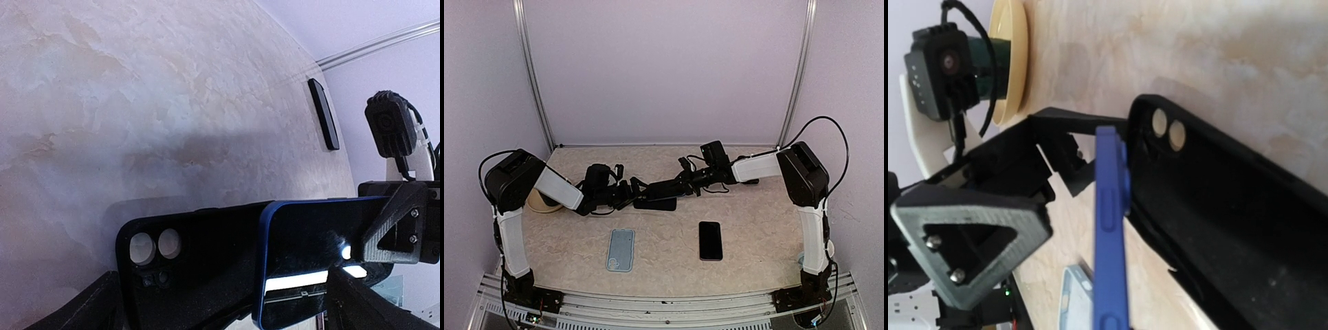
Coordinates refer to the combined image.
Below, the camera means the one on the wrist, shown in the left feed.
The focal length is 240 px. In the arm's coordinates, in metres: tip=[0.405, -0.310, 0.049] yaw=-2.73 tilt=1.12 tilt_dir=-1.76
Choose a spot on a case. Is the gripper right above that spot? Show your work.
Case: at (199, 268)
Going straight down, the gripper lands at: (169, 280)
Error right in the picture ≈ 0.021 m
Error up in the picture ≈ 0.006 m
Picture right, in the arm's axes = (cos(yaw), sin(yaw)) = (cos(-2.73), sin(-2.73)) = (-0.916, -0.400)
Picture up, in the arm's axes = (-sin(yaw), cos(yaw)) = (0.400, -0.916)
Move = error right × picture right + error up × picture up = 0.021 × (-0.916, -0.400) + 0.006 × (0.400, -0.916) = (-0.017, -0.014) m
Target = tip + move = (0.405, -0.310) + (-0.017, -0.014) = (0.388, -0.324) m
Length of the move = √((-0.017)² + (-0.014)²) = 0.022 m
Lined up (within 0.02 m)? 0.022 ≥ 0.02, so no
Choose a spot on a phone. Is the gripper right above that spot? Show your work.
Phone: at (309, 234)
Going straight down, the gripper lands at: (169, 280)
Error right in the picture ≈ 0.039 m
Error up in the picture ≈ 0.021 m
Picture right, in the arm's axes = (cos(yaw), sin(yaw)) = (cos(-2.73), sin(-2.73)) = (-0.916, -0.400)
Picture up, in the arm's axes = (-sin(yaw), cos(yaw)) = (0.400, -0.916)
Move = error right × picture right + error up × picture up = 0.039 × (-0.916, -0.400) + 0.021 × (0.400, -0.916) = (-0.027, -0.035) m
Target = tip + move = (0.405, -0.310) + (-0.027, -0.035) = (0.378, -0.345) m
Length of the move = √((-0.027)² + (-0.035)²) = 0.044 m
Lined up (within 0.02 m)? 0.044 ≥ 0.02, so no
